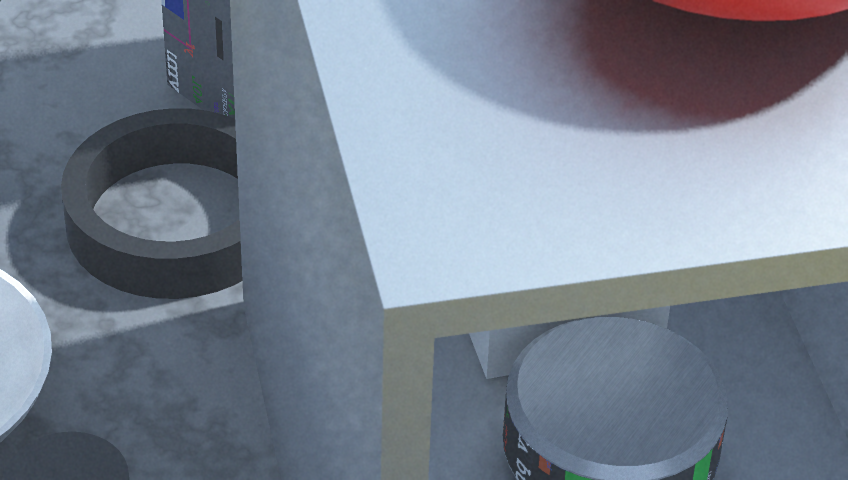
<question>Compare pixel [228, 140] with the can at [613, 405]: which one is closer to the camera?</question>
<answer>can at [613, 405]</answer>
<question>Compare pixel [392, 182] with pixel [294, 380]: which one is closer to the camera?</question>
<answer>pixel [392, 182]</answer>
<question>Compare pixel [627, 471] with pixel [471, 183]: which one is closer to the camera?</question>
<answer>pixel [471, 183]</answer>
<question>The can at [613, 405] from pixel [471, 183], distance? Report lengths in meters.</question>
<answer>0.28</answer>
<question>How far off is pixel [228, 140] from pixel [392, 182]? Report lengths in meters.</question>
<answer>0.42</answer>
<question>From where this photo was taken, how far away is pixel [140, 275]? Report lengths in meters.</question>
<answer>0.93</answer>
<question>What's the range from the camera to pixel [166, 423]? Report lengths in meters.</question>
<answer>0.89</answer>
